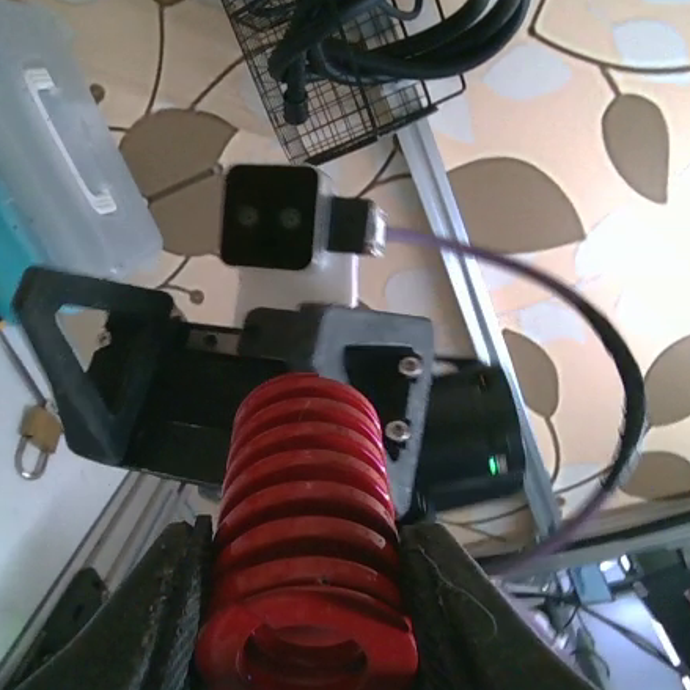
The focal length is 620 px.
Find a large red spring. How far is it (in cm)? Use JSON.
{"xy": [307, 555], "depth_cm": 8.0}
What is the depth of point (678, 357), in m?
0.646
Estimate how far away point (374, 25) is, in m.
0.509
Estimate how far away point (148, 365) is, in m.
0.182
